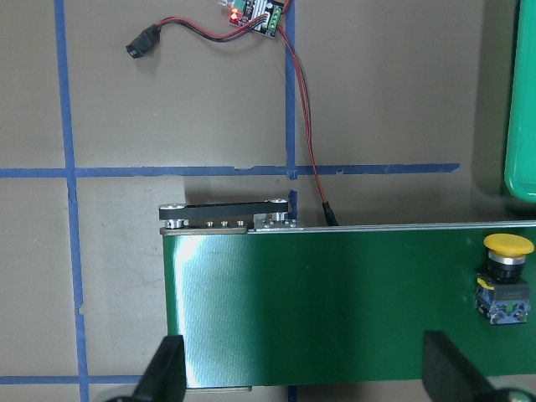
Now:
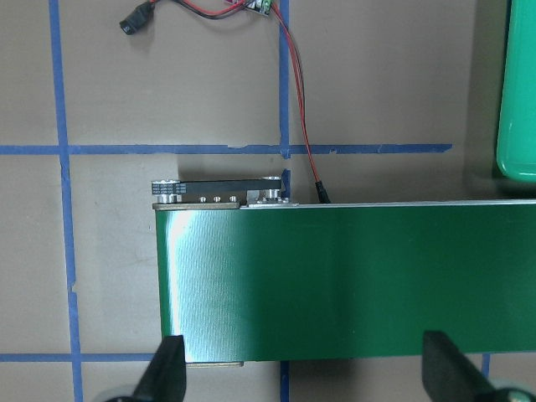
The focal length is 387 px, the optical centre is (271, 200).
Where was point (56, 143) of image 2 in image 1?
[63, 166]
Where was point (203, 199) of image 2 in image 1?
[210, 224]
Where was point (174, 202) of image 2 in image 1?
[181, 227]
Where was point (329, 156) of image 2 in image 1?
[336, 176]
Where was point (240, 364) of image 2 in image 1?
[248, 389]
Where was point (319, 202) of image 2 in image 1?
[326, 223]
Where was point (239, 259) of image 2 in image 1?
[247, 283]
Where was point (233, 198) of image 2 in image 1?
[240, 223]
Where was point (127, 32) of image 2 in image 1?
[134, 55]
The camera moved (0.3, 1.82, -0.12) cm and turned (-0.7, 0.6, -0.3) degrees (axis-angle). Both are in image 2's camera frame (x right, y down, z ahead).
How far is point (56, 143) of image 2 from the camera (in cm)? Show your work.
Same point in image 1: (63, 166)
Lens distortion: small
Without the rotation = (63, 166) rotated by (0.7, -0.6, 0.3) degrees = (58, 160)
Disparity in y = 160 − 143 = 17 px
Pixels from centre = 160 − 200 = -40 px
Depth = (focal length × move down − pixels from centre × move ahead) / disparity = (387 × 1.82 − (-40) × (-0.12)) / 17 = (704.34 − 4.8) / 17 = 699.54 / 17 = 41.1 cm
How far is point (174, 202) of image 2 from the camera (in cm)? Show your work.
Same point in image 1: (181, 227)
Lens distortion: small
Without the rotation = (181, 227) rotated by (0.7, -0.6, 0.3) degrees = (177, 222)
Disparity in y = 222 − 202 = 20 px
Pixels from centre = 222 − 200 = 22 px
Depth = (focal length × move down − pixels from centre × move ahead) / disparity = (387 × 1.82 − 22 × (-0.12)) / 20 = (704.34 − (-2.64)) / 20 = 706.98 / 20 = 35.3 cm
